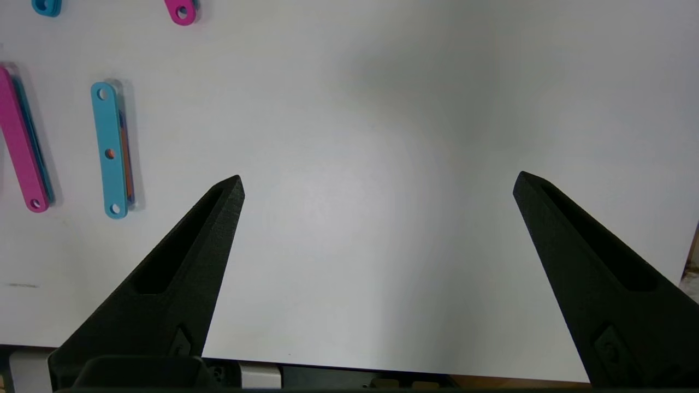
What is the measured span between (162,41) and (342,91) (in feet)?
0.509

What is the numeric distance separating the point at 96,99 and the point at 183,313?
11.71 inches

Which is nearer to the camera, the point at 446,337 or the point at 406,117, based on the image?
the point at 406,117

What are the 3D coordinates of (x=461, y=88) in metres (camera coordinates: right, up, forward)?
(0.088, 0.091, 0.288)

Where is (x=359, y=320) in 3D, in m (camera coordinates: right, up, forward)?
(0.007, -0.115, 0.344)

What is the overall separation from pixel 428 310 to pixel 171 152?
0.908 feet

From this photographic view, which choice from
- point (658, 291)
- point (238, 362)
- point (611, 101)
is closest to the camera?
point (658, 291)

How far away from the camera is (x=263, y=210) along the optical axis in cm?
32.2

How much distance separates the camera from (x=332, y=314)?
343mm

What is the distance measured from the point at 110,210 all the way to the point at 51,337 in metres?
0.179

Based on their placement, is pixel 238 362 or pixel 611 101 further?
pixel 238 362

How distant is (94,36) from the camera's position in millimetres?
295

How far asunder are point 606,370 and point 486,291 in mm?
259

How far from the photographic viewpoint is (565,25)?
0.272 meters

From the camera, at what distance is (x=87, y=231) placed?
0.339 m

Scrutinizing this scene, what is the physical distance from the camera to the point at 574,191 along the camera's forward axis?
0.301 meters

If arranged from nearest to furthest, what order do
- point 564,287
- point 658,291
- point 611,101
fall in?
point 658,291
point 564,287
point 611,101

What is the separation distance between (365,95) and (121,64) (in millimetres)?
209

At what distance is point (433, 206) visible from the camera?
1.024 feet

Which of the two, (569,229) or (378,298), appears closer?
(569,229)

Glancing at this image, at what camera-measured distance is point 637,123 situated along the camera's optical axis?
28.6 cm

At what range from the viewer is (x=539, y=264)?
0.320 metres

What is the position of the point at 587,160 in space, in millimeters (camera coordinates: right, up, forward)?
(196, 34, 295)
